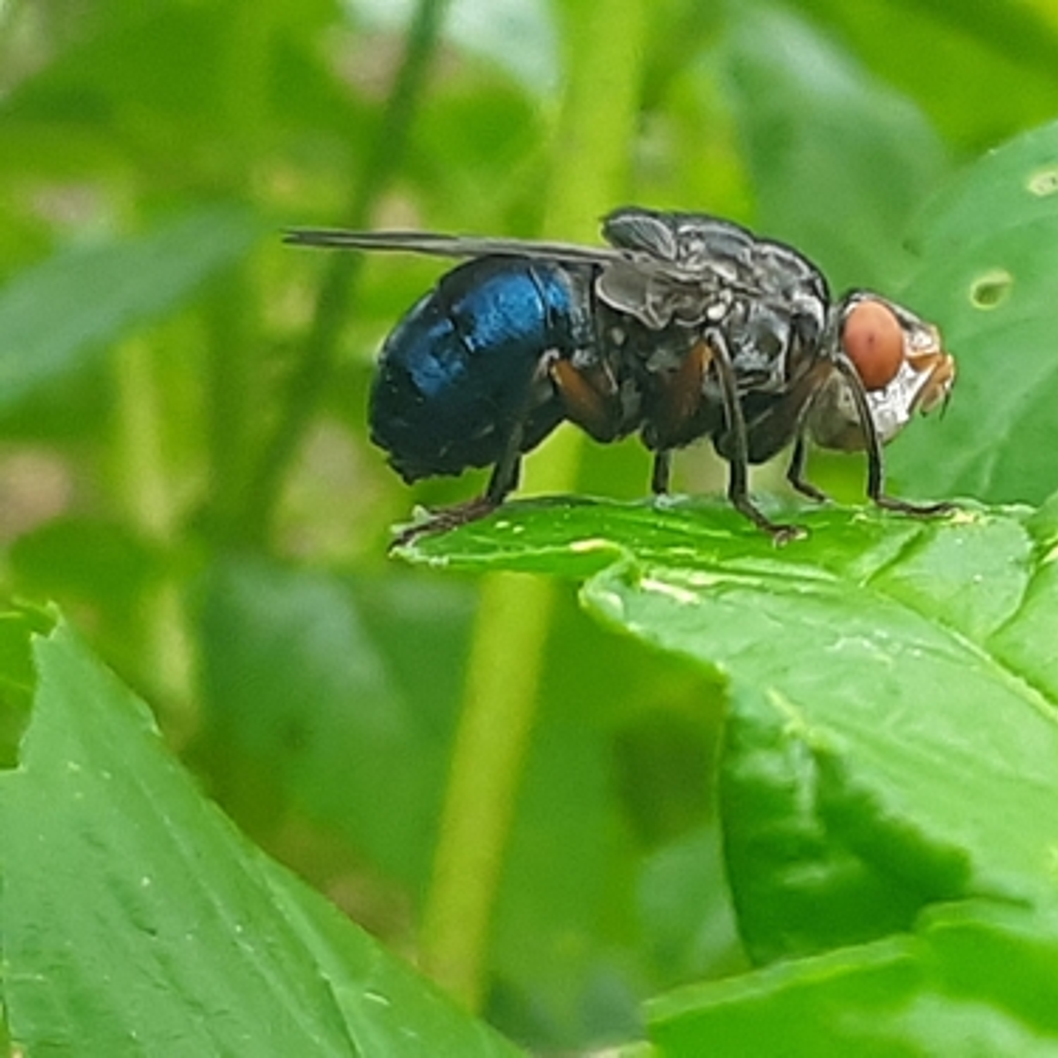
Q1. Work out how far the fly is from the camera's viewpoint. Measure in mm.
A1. 86 millimetres

